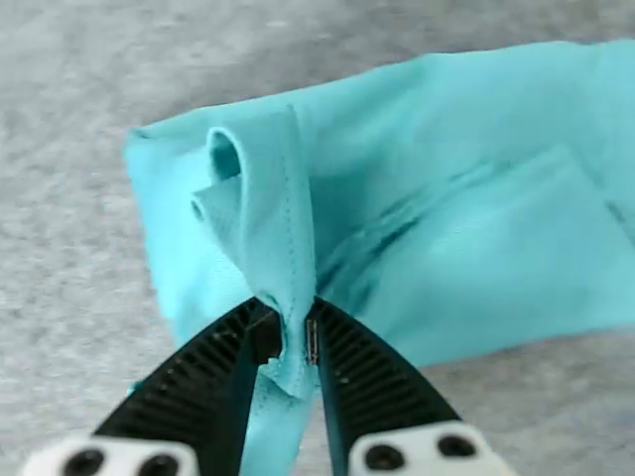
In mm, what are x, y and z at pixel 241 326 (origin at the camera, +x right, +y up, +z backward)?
(-16, -24, -114)

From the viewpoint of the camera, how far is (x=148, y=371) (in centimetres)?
22.2

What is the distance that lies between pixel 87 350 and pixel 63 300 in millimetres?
27

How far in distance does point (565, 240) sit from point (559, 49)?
0.074 m

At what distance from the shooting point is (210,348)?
104 millimetres

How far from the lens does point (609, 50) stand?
0.174 meters

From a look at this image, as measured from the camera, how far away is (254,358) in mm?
113

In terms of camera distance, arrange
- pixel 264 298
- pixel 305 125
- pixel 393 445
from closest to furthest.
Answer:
1. pixel 393 445
2. pixel 264 298
3. pixel 305 125

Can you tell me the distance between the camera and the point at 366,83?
169 millimetres

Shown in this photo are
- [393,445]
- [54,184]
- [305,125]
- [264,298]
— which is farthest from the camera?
[54,184]

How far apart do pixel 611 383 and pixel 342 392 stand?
20.4 centimetres

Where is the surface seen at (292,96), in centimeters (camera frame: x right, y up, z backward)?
(-0.5, 5.2, -17.4)

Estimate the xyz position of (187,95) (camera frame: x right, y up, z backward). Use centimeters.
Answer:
(-5.0, 5.7, -19.0)

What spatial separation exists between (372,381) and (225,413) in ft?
0.099

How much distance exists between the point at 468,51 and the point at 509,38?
17 mm

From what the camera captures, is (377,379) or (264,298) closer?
(377,379)

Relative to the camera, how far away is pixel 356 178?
179 millimetres

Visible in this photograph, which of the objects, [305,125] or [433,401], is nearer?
[433,401]

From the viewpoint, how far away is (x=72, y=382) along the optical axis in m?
0.224

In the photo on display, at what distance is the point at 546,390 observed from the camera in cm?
22.8

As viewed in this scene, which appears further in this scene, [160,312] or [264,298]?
[160,312]

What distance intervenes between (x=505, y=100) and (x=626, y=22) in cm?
5.9

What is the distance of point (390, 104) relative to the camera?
17.2 cm
